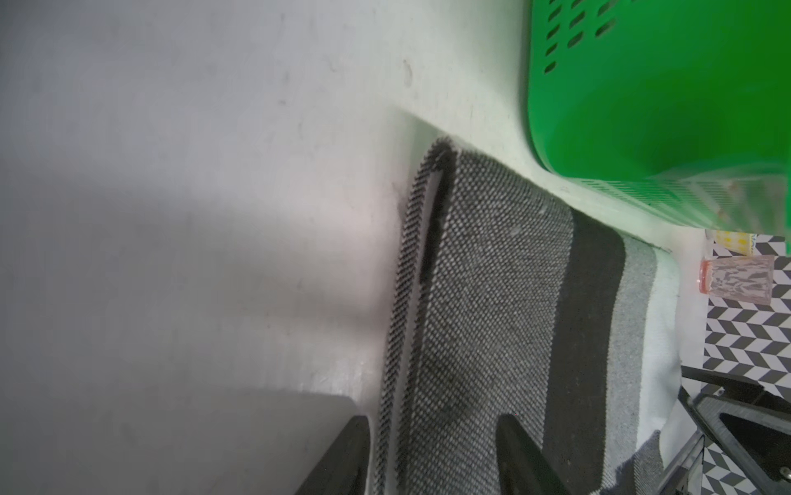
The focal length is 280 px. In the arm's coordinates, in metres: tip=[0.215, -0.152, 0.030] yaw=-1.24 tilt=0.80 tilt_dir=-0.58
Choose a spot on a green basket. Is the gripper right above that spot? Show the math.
Green basket: pixel (660, 81)
Going straight down, the gripper lands at: (406, 412)
Error right in the image ≈ 0.070 m
Error up in the image ≈ 0.106 m
Image right, in the arm's axes = (cos(yaw), sin(yaw)) = (cos(-1.24), sin(-1.24)) = (0.325, -0.946)
Image up, in the arm's axes = (-sin(yaw), cos(yaw)) = (0.946, 0.325)
Move = error right × image right + error up × image up = 0.070 × (0.325, -0.946) + 0.106 × (0.946, 0.325) = (0.123, -0.032) m
New position = tip + move = (0.215, -0.152) + (0.123, -0.032) = (0.338, -0.184) m
Distance to move = √(0.123² + (-0.032)²) = 0.127 m
Lined up (within 0.02 m)? 0.127 ≥ 0.02, so no
